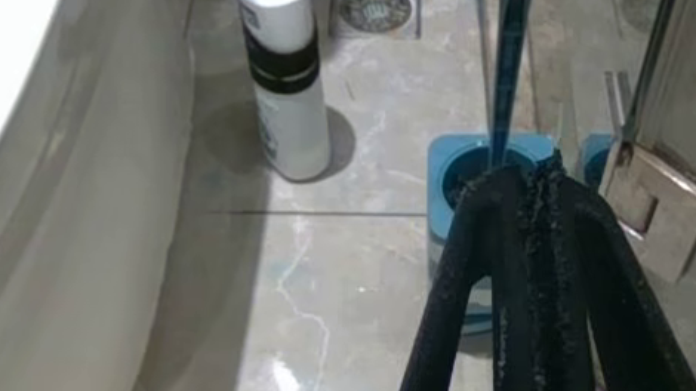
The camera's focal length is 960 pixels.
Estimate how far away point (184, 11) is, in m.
1.076
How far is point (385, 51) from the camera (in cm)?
105.1
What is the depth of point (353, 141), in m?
0.981
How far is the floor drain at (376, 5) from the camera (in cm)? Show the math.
True size: about 9.3 cm
Edge pixels: (334, 4), (415, 6)
Size in pixels = sqrt((415 - 334)^2 + (6 - 4)^2) = 81 px
Distance from the camera = focal length * true size / size in pixels = 960 * 9.3 / 81 = 110.2 cm
